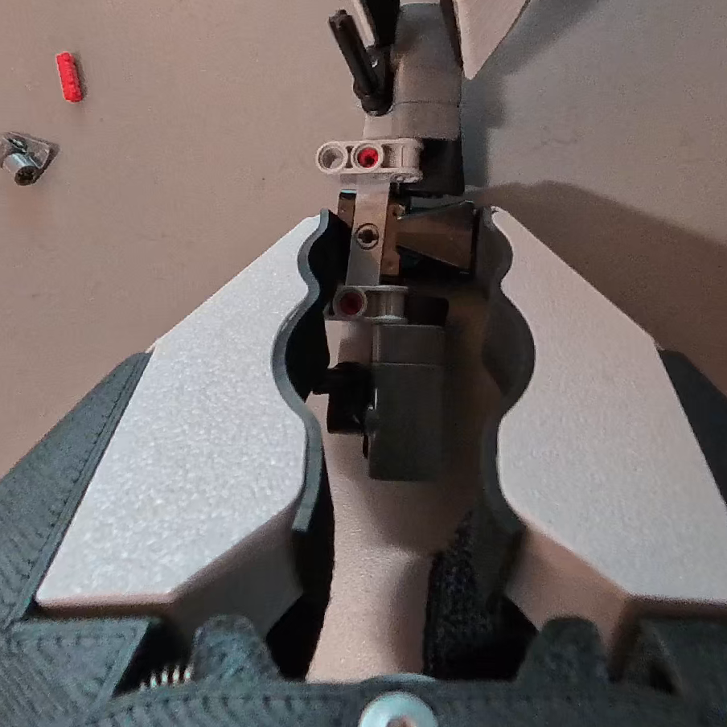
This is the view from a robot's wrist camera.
The camera sees the bench at pixel (133, 266) at a depth of 7.4 inches.
The range from the camera to the lego assembly at pixel (388, 266) is 5.6 inches.
The surface at (195, 8) is at a depth of 7.2 inches.
The photo places the surface at (601, 371) at a depth of 3.5 inches.
